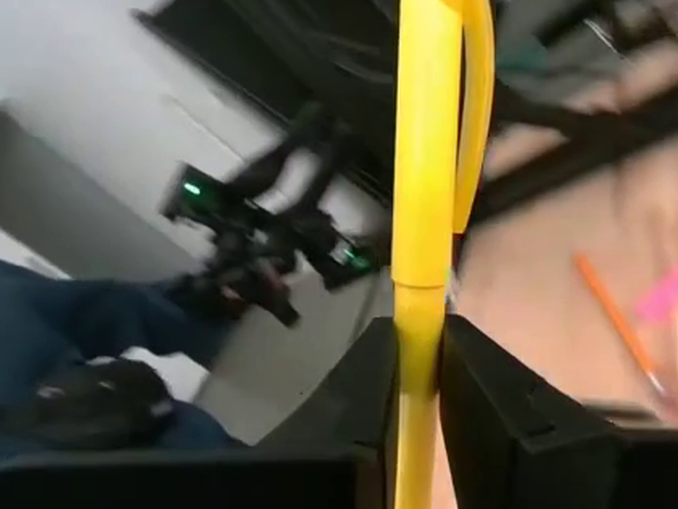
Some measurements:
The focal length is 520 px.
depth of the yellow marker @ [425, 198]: 9.4 centimeters
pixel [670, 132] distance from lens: 47.5 centimeters
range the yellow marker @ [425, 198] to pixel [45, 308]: 76.3 centimeters
